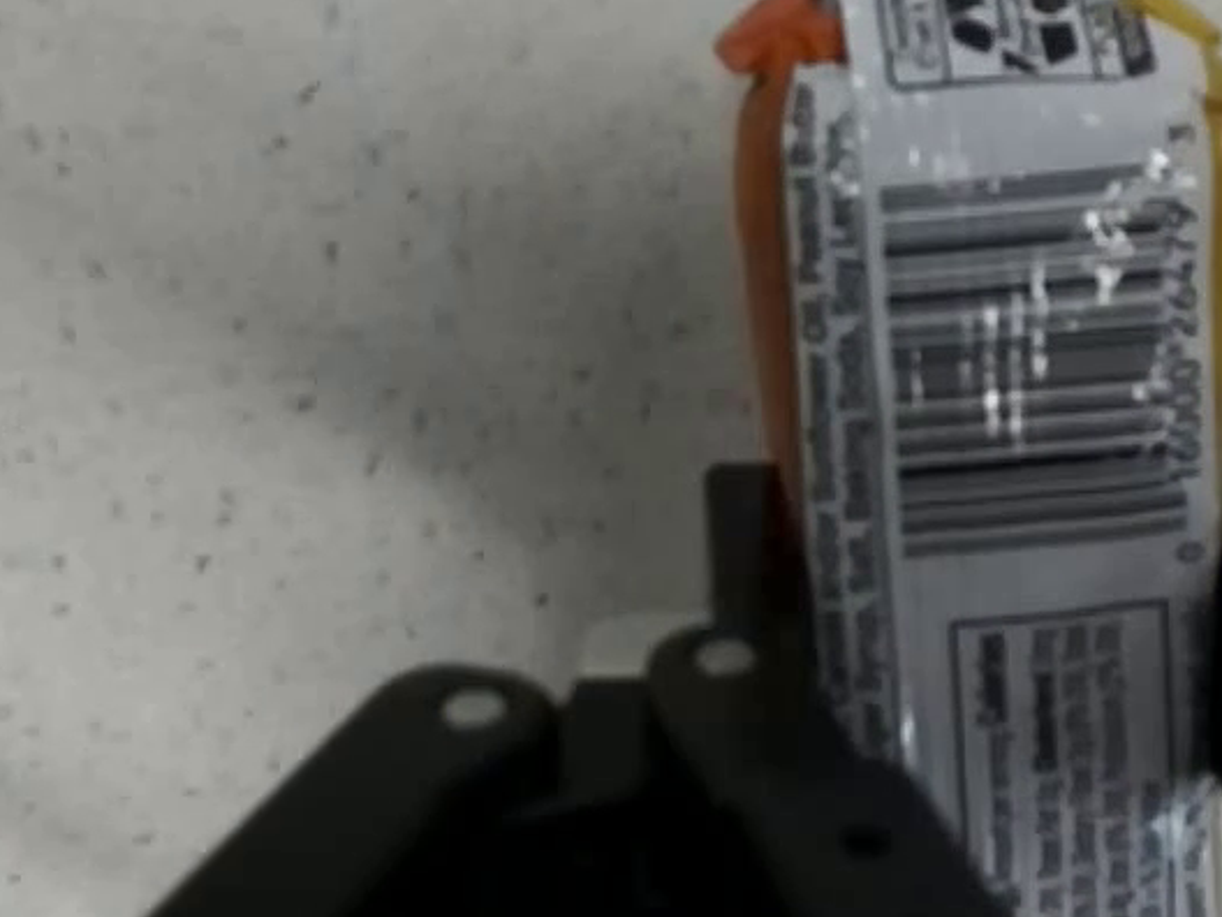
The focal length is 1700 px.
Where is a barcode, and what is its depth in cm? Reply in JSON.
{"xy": [1047, 306], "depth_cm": 14.2}
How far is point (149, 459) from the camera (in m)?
0.207
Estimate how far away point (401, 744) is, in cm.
11.6
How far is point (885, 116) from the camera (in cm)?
13.9
